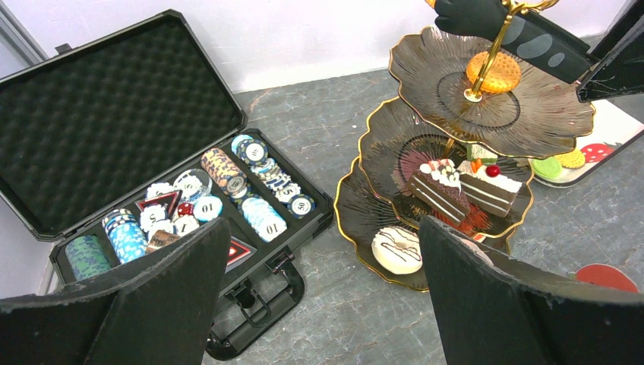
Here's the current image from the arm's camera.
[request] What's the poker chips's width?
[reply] 3.8 cm.
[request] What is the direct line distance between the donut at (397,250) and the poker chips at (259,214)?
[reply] 19.1 cm.
